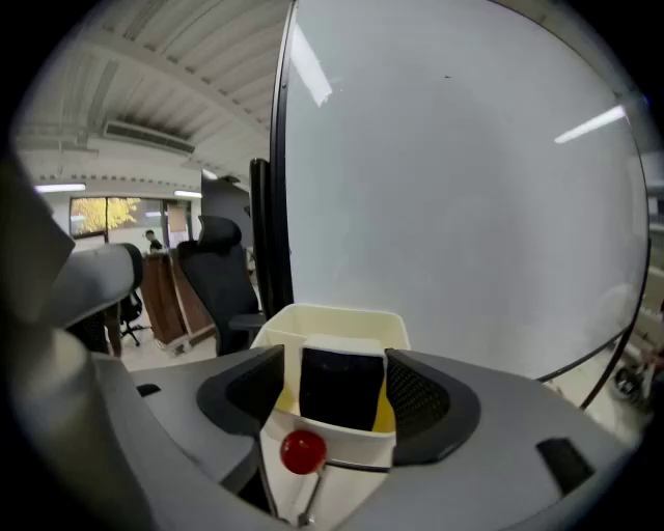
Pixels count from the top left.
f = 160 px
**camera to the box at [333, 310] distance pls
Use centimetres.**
That's 17.1 centimetres.

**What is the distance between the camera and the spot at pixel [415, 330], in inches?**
It's roughly 6.2 inches from the lens.

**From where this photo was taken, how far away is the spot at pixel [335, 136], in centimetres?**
Close to 13.2 centimetres.

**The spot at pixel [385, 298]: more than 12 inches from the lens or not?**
no

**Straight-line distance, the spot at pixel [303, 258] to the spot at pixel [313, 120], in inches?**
About 6.0 inches apart.

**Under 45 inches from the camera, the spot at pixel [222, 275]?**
yes

